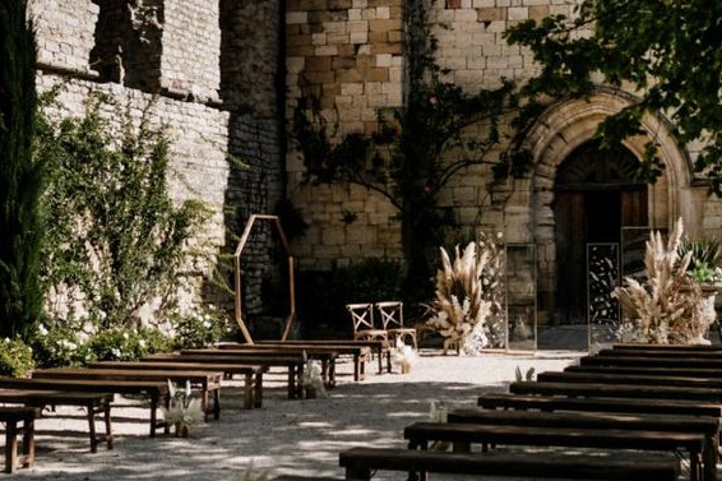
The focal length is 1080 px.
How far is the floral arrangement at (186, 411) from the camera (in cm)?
702.3
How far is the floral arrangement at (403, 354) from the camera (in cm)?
1068.0
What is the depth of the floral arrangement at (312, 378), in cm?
885.9
